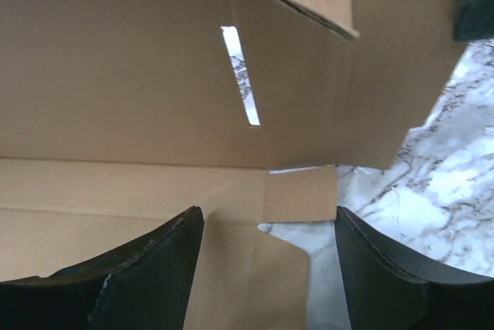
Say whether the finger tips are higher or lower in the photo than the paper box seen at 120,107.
lower
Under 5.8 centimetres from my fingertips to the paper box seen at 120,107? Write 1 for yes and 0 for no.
0
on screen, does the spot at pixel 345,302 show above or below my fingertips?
below
